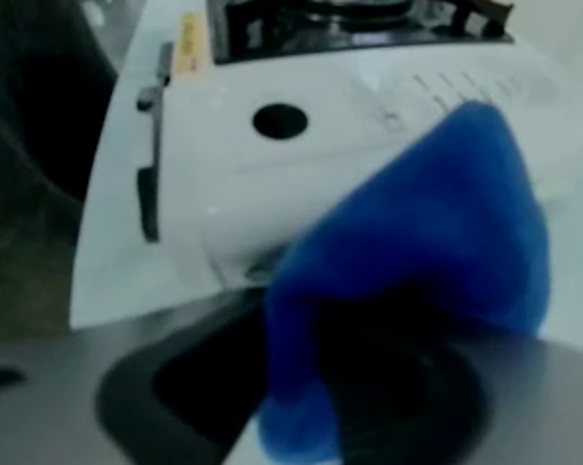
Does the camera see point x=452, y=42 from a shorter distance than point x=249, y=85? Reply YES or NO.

NO

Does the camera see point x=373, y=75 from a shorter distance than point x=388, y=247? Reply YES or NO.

NO

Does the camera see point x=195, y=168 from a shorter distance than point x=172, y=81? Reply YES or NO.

YES

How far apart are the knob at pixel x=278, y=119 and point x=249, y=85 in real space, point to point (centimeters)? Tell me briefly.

Around 2.6 centimeters.

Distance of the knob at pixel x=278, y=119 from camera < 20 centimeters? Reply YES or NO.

YES

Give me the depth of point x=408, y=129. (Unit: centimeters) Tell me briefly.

The camera is 10.4 centimeters from point x=408, y=129.

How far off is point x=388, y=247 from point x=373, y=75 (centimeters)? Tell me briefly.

approx 8.2 centimeters

